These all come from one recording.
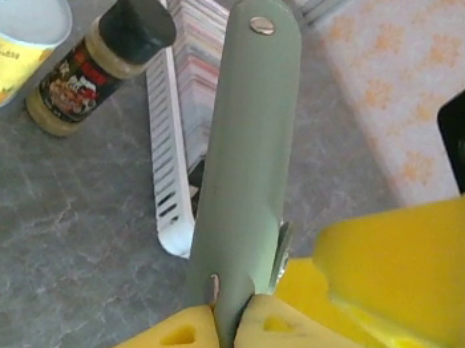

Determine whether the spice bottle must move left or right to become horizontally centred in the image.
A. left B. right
B
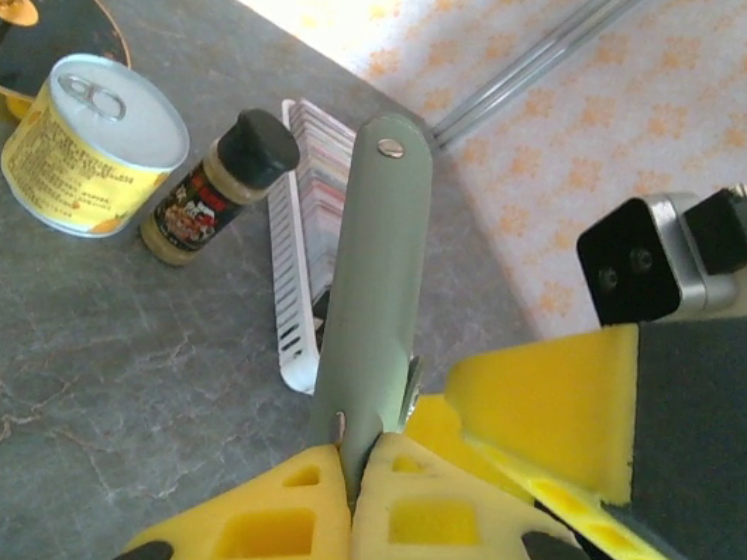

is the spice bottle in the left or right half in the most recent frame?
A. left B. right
A
